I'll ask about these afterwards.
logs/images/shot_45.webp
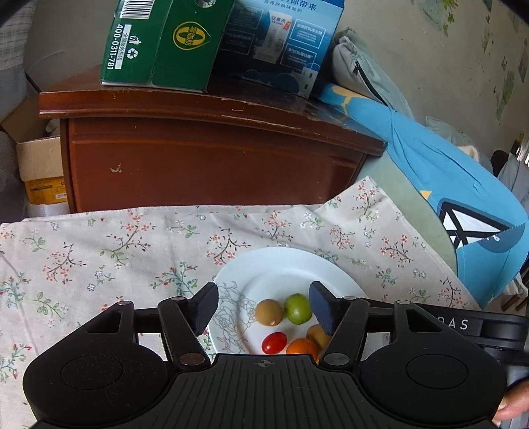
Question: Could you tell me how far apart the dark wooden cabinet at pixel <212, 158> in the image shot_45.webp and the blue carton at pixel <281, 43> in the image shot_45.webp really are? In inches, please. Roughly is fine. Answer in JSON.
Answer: {"result_in": 13}

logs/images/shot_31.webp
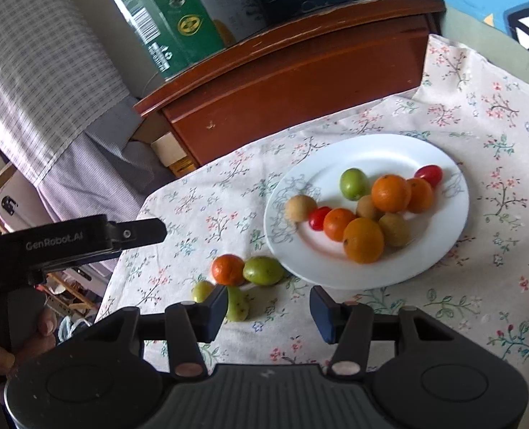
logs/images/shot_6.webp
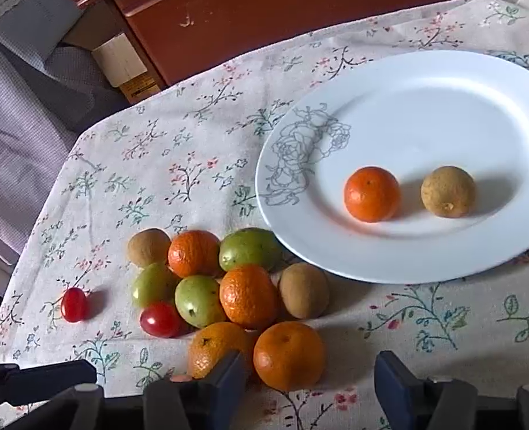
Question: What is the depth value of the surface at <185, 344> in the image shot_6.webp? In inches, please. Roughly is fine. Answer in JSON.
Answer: {"result_in": 9}

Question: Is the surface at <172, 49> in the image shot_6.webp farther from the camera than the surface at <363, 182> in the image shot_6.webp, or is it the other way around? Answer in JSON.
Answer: {"result": "surface at <172, 49> in the image shot_6.webp"}

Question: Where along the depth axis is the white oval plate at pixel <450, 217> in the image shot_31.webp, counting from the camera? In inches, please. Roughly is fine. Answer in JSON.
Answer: {"result_in": 7}

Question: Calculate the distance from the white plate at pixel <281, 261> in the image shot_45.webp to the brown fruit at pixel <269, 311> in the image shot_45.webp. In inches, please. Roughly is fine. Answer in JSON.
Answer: {"result_in": 3}

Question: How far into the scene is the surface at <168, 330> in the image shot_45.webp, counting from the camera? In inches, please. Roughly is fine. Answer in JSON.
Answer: {"result_in": 3}

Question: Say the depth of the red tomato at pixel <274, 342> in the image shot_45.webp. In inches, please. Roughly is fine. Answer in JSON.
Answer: {"result_in": 8}

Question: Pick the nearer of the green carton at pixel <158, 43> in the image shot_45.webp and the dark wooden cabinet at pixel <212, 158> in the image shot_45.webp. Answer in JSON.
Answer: {"result": "green carton"}

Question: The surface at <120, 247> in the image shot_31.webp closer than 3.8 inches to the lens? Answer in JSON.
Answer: {"result": false}

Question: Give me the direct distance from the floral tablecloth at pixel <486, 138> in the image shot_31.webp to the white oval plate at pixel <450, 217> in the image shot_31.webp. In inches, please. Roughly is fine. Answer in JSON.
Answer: {"result_in": 6}

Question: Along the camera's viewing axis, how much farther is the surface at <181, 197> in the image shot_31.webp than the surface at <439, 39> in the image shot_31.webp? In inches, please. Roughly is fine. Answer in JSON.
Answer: {"result_in": 8}

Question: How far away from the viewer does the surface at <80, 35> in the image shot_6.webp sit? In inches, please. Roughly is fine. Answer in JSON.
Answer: {"result_in": 23}

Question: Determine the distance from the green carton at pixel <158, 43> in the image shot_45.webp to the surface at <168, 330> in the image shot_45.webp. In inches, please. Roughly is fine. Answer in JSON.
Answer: {"result_in": 9}

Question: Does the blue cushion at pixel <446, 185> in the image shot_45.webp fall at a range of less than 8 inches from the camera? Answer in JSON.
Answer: {"result": false}

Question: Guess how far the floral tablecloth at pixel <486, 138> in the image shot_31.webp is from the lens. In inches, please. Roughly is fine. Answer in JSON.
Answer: {"result_in": 9}

